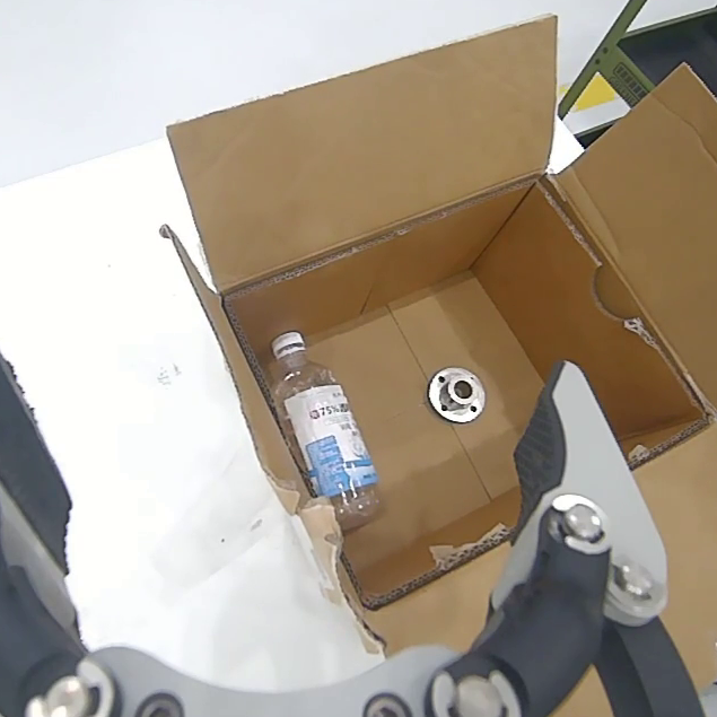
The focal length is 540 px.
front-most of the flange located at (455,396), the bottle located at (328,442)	the bottle
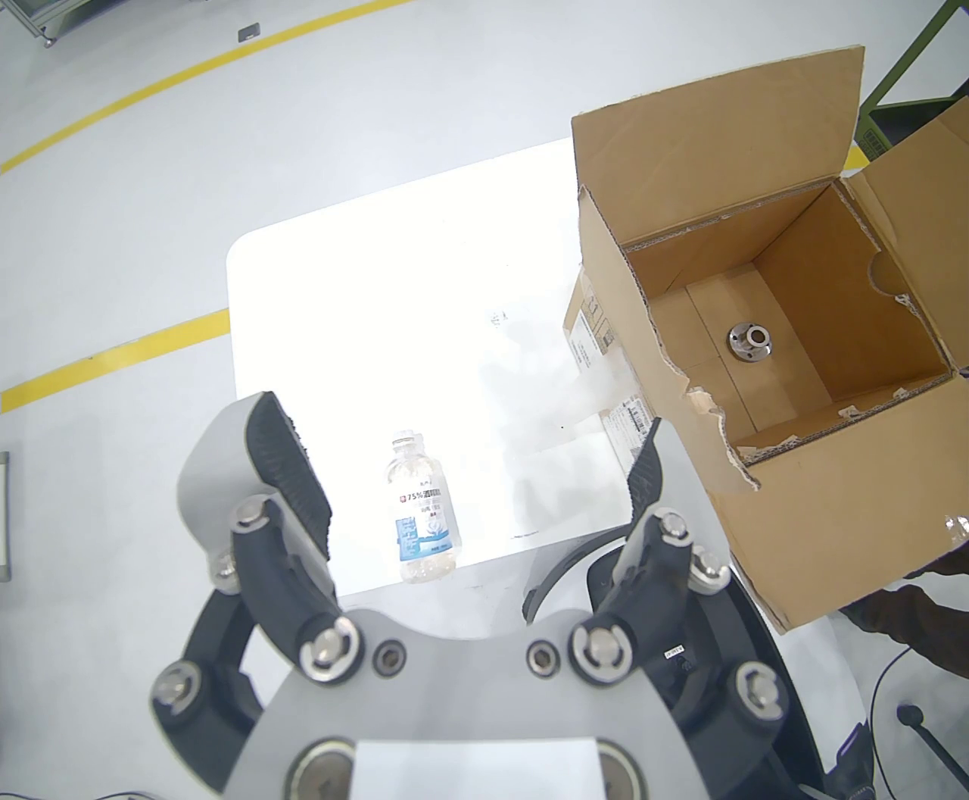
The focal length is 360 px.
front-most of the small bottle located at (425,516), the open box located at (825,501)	the open box
